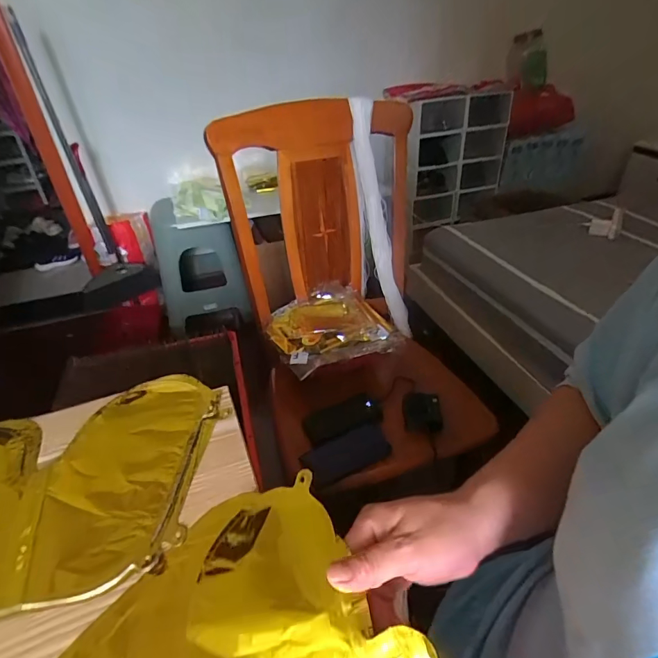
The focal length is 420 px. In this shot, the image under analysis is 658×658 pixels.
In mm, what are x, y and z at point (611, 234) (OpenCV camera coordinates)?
(1160, -390, 1717)

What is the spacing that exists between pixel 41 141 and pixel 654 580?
2.04 m

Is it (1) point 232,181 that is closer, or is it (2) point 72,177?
(1) point 232,181

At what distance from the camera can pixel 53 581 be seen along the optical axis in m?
0.32

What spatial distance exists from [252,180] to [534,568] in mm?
2113

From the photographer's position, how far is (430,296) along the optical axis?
71.21 inches

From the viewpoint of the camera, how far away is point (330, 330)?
3.129 ft

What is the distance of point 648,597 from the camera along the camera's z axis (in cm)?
17.0

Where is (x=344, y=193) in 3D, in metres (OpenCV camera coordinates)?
(0.039, -0.340, 1.047)

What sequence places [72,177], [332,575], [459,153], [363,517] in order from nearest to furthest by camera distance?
[332,575] → [363,517] → [72,177] → [459,153]

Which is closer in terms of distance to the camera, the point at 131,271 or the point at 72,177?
the point at 72,177

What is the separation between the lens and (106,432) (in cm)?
42.7

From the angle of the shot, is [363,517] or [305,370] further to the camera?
[305,370]

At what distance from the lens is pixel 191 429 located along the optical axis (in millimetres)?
427

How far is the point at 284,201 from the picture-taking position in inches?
40.98

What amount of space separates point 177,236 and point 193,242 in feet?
0.25

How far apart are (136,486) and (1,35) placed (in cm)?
182.3

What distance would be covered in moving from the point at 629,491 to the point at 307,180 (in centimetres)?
92.1

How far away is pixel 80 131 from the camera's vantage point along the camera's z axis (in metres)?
1.69

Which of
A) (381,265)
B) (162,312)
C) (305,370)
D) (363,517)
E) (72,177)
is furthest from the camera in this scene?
(162,312)

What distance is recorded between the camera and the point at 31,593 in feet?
1.02

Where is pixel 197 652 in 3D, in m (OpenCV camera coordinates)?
(-0.087, 0.213, 0.275)

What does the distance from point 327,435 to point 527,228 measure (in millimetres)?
1456
